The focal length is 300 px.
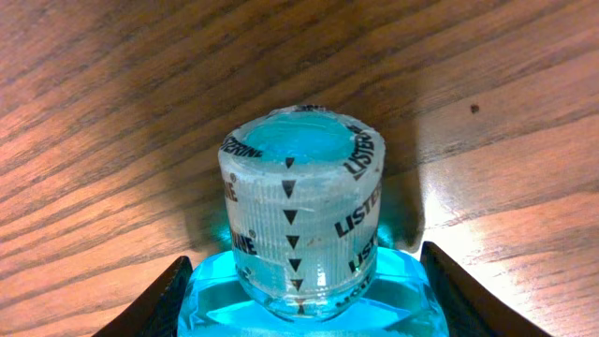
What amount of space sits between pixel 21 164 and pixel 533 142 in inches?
5.88

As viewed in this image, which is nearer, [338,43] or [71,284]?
[338,43]

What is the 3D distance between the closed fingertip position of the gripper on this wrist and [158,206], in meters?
0.05

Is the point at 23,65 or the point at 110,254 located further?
the point at 110,254

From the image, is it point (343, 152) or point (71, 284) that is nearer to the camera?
point (343, 152)

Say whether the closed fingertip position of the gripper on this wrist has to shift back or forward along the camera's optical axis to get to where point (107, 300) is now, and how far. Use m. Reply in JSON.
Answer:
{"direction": "forward", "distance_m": 0.027}

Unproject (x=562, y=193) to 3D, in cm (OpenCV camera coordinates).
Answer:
(7.8, 0.8, 8.8)

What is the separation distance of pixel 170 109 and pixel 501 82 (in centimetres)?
8.5

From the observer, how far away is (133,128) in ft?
0.28

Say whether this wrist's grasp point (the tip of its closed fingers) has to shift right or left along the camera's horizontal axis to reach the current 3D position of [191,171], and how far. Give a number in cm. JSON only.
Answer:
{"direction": "left", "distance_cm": 3.1}

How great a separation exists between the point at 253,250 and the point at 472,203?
6.8 centimetres

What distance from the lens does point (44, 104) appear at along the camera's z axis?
83 mm

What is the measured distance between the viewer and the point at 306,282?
0.07 metres

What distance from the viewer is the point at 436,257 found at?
80 millimetres

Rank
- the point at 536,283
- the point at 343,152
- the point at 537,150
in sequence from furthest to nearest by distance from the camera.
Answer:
the point at 536,283, the point at 537,150, the point at 343,152

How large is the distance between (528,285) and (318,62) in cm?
10.8

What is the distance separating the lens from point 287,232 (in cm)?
6.2

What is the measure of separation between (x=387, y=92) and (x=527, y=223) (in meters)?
0.06

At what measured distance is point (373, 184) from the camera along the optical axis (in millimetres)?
64

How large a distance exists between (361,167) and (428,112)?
32 mm

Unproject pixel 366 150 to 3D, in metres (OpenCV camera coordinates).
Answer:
(0.014, -0.003, 0.063)

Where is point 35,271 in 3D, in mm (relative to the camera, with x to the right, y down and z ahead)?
(-101, 40, 116)

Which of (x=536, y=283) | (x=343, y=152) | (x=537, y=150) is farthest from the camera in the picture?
(x=536, y=283)

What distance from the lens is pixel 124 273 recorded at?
4.49 inches

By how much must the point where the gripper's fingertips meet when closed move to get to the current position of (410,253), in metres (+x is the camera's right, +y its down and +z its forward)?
(0.039, -0.006, 0.007)

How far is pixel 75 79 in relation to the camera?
79mm

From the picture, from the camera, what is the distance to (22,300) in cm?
12.5
